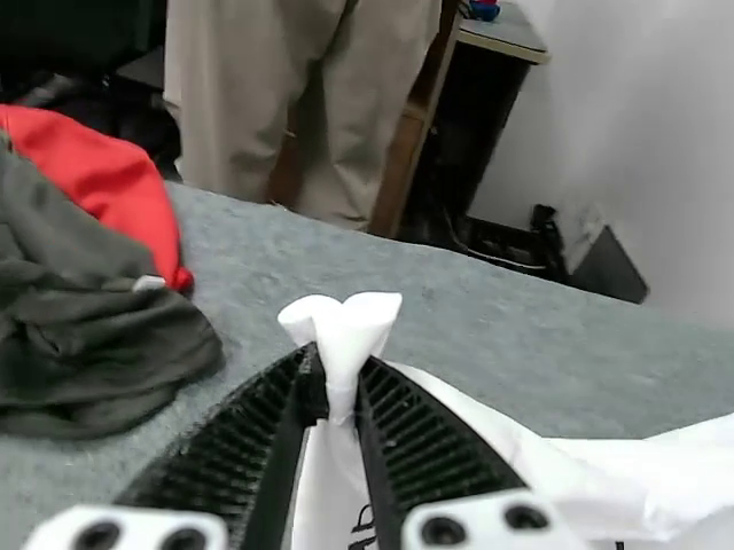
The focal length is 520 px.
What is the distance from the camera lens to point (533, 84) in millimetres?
1284

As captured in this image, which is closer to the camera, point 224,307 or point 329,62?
point 224,307

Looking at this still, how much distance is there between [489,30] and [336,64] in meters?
0.630

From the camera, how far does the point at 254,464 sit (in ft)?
0.299

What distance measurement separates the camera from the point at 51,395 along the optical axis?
0.295 m

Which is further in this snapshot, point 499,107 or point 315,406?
point 499,107

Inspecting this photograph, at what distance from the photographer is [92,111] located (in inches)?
74.06

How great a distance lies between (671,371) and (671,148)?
0.715m

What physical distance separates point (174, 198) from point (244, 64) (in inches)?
7.96

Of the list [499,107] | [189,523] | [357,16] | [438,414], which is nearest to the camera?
[189,523]

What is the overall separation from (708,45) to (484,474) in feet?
3.797

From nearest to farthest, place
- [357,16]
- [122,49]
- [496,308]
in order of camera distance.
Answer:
[496,308] < [357,16] < [122,49]

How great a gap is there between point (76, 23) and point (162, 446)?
5.583 feet

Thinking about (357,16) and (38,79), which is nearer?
(357,16)

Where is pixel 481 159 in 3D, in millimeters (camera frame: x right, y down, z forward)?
(328, -281, 1336)

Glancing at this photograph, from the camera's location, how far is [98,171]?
0.425m

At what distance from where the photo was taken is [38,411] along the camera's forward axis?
0.291 m

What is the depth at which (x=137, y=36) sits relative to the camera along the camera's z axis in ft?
5.294

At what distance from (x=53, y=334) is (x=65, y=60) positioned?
1.687 meters

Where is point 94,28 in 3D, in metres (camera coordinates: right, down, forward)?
(-0.786, -0.736, 1.592)

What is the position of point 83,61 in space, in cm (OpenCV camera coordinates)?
(-85.0, -65.8, 164.9)

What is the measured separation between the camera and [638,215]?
106.0 centimetres

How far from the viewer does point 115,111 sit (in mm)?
1910
